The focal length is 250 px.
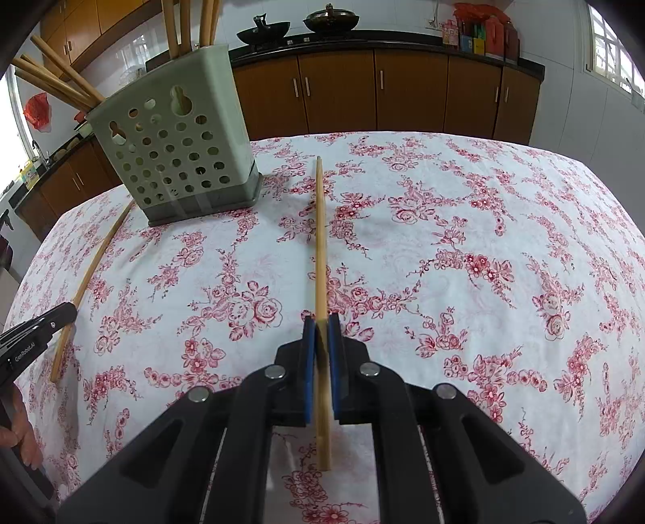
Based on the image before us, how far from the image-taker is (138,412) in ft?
0.325

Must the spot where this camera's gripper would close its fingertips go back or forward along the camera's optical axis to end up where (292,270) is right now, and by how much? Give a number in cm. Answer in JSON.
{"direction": "forward", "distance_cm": 2.8}

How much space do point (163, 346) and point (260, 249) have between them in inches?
3.79

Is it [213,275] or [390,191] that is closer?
[213,275]

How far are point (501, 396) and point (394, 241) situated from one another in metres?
0.122

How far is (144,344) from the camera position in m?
0.130

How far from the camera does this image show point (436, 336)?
0.118 metres

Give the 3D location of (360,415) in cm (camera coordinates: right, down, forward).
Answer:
(1.2, 4.8, 6.7)

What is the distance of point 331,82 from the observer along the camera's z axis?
0.998 meters

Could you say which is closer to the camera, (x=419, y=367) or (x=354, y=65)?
(x=419, y=367)

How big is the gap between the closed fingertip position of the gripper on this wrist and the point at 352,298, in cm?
2.6

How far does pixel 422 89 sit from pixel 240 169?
4.328ft

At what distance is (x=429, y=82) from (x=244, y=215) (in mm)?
1348

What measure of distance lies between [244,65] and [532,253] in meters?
1.348

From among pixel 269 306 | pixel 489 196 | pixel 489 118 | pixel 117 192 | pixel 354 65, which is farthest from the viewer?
pixel 489 118

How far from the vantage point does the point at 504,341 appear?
108 millimetres

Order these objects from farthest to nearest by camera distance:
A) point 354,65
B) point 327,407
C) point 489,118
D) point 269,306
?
point 489,118 > point 354,65 > point 269,306 > point 327,407

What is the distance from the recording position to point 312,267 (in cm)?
15.8

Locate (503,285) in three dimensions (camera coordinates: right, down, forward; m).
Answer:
(0.119, 0.015, 0.130)

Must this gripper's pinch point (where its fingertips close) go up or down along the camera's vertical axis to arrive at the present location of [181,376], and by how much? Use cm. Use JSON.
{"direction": "down", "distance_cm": 2.9}

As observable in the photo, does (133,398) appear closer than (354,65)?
Yes

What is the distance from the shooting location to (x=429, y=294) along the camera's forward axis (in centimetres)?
13.5

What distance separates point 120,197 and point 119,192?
0.024m

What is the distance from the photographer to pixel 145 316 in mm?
144

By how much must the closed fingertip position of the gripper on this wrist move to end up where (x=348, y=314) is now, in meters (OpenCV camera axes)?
(0.014, -0.008, 0.005)

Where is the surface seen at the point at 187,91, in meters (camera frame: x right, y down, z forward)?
(-0.092, -0.118, 0.121)

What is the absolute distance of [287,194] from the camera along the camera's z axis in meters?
0.215
